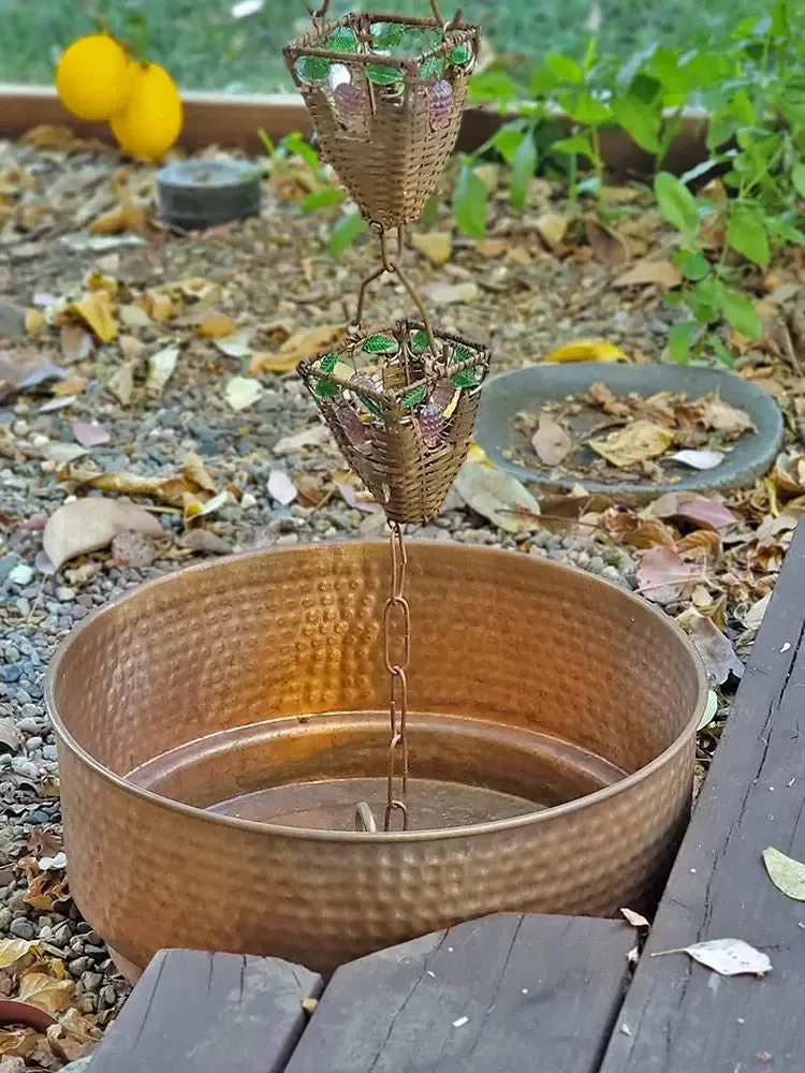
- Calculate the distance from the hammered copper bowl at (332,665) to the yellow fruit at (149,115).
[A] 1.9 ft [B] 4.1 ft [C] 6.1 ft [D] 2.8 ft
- [B] 4.1 ft
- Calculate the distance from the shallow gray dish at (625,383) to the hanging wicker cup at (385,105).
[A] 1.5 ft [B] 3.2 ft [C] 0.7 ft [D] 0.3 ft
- [B] 3.2 ft
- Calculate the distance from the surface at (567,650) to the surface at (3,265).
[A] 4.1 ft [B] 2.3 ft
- [A] 4.1 ft
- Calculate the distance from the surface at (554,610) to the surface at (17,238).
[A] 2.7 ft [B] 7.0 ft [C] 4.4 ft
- [C] 4.4 ft
